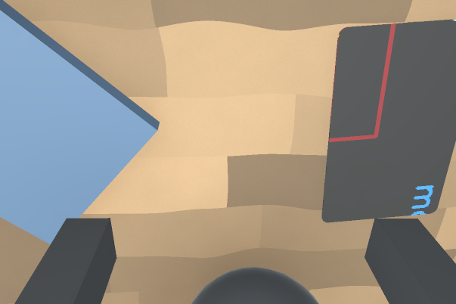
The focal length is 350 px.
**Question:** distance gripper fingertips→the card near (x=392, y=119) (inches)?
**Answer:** 3.1 inches

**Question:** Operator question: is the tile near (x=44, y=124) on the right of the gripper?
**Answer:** no

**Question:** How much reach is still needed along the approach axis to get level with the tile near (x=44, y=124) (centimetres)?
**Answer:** 2.3 centimetres

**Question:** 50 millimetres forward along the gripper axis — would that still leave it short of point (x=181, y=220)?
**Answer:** no

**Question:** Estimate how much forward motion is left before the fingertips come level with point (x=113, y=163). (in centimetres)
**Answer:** 2.4 centimetres

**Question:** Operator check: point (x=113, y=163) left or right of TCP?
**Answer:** left

